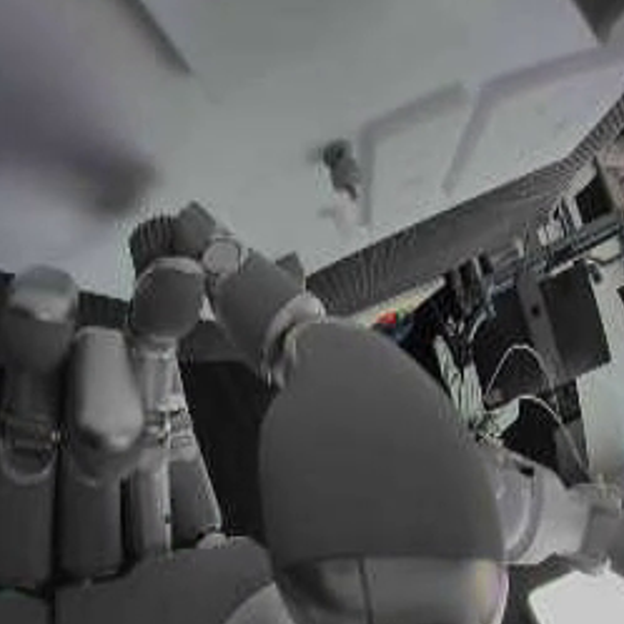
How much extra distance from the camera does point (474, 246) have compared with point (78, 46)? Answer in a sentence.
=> From the camera, point (474, 246) is more distant than point (78, 46) by 49.5 cm.
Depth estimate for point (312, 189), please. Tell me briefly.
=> The depth at point (312, 189) is 17.4 cm.
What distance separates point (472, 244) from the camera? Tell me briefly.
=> The range from the camera to point (472, 244) is 53.2 cm.
